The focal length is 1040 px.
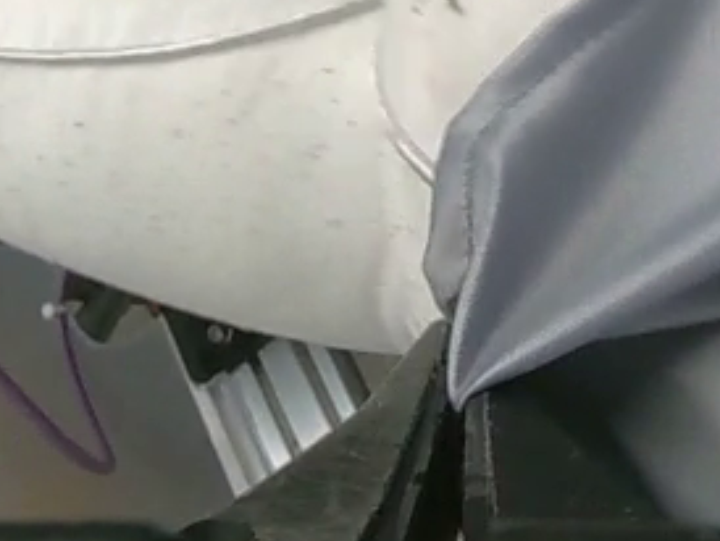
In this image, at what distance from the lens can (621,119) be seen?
5.41 inches

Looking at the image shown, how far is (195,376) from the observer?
0.572 metres

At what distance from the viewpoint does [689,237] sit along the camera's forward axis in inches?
5.09

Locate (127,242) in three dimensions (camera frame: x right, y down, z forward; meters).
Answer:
(-0.058, -0.007, 0.273)

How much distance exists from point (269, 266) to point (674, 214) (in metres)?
0.143

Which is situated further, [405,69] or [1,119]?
[1,119]

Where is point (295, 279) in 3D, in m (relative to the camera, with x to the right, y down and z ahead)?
(-0.015, 0.002, 0.261)

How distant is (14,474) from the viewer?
66.6cm

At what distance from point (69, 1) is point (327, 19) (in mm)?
64

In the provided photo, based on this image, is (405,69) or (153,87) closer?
(405,69)

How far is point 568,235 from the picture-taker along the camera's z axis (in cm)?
13.2

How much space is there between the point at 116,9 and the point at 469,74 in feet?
0.347

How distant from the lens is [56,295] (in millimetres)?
652

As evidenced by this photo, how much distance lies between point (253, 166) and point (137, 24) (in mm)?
41

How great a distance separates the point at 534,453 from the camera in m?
0.095

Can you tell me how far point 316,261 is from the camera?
0.832ft

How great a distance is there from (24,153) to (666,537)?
254 millimetres

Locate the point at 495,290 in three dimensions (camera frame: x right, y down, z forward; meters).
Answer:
(0.017, 0.002, 0.127)

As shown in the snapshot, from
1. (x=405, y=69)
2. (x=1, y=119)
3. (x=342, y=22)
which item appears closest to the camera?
(x=405, y=69)

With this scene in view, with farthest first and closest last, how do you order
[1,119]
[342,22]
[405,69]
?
[1,119], [342,22], [405,69]

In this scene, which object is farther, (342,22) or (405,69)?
(342,22)

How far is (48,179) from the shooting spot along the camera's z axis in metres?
0.268

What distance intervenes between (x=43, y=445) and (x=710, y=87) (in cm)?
58.0
